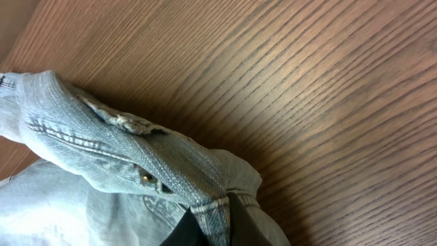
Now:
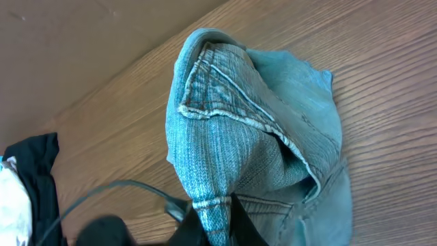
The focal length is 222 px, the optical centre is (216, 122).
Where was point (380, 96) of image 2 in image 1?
[325, 42]
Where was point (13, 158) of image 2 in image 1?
out of view
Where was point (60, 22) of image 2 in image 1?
out of view
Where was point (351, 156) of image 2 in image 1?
[306, 154]
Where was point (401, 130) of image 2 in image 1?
[372, 90]
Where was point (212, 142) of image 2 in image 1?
moved
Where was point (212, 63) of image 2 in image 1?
moved
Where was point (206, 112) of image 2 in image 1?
moved
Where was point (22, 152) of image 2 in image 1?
out of view
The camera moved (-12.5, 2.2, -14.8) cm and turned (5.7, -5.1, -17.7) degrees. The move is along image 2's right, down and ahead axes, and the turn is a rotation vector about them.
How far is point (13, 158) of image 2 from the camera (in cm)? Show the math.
Same point in image 1: out of view, so can't triangulate
Estimated depth ≈ 69.1 cm
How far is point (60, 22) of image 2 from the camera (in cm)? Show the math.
Same point in image 1: out of view, so can't triangulate
Estimated depth ≈ 41.1 cm
